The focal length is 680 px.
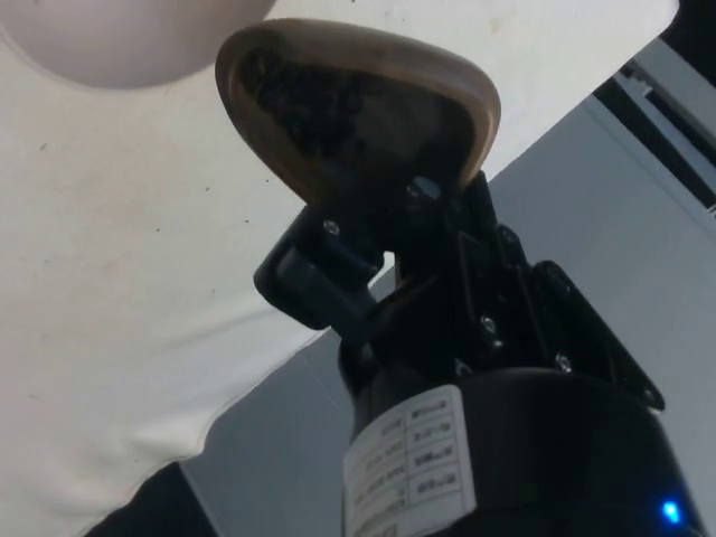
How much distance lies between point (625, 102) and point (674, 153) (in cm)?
14.9

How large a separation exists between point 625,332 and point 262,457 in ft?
2.61

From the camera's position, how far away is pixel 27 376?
521 millimetres

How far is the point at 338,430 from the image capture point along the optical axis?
143.1 centimetres

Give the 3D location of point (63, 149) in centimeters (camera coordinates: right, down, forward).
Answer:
(-15.6, -6.9, 36.1)

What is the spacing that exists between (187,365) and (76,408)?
110 millimetres

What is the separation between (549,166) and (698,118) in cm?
44.9

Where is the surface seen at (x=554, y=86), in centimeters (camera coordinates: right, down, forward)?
(18.8, -18.7, 66.2)

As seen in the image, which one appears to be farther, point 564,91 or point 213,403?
point 213,403

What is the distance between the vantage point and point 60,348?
51.8 centimetres

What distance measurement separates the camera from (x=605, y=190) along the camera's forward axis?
1349mm

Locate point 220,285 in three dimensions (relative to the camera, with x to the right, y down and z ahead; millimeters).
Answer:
(-121, 5, 590)

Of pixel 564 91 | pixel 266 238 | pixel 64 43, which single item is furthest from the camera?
pixel 564 91

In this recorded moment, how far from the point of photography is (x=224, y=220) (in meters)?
0.51

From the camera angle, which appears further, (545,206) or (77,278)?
(545,206)

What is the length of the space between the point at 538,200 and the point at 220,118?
41.73 inches

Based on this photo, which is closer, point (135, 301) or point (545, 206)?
point (135, 301)

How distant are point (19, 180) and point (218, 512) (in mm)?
1293

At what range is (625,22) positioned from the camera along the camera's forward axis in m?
0.64

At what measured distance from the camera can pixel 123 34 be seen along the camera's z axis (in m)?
0.28

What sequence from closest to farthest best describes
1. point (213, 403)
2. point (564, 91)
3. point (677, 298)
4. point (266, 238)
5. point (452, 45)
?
point (452, 45), point (266, 238), point (564, 91), point (213, 403), point (677, 298)

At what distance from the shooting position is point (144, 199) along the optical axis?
1.423 feet

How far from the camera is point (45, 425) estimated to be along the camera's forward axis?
0.60 m
